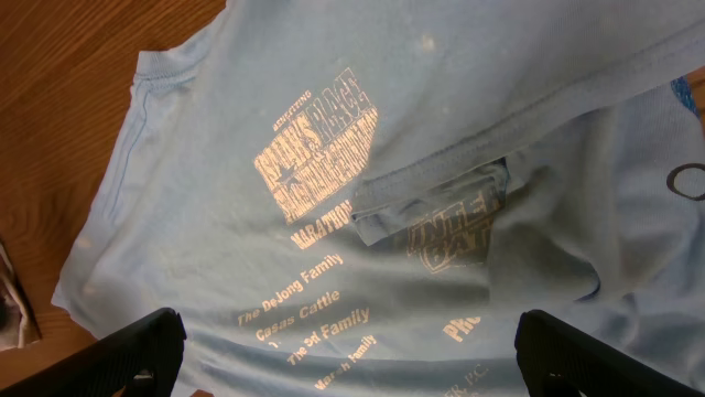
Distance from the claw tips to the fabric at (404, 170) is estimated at 4.7 in.
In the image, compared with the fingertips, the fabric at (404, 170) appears higher.
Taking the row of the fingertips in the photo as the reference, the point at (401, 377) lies below it.
